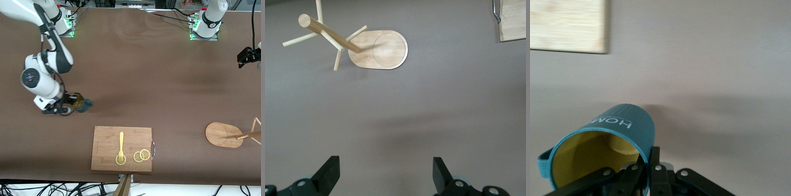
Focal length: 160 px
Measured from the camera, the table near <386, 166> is 629 millimeters away.
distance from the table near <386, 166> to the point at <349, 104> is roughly 285 millimeters
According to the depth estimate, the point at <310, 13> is 589 millimeters from the camera.
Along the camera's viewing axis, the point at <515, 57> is 533 millimeters out.
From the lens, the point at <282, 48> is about 616 millimeters away.
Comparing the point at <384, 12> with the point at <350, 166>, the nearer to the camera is the point at <384, 12>.
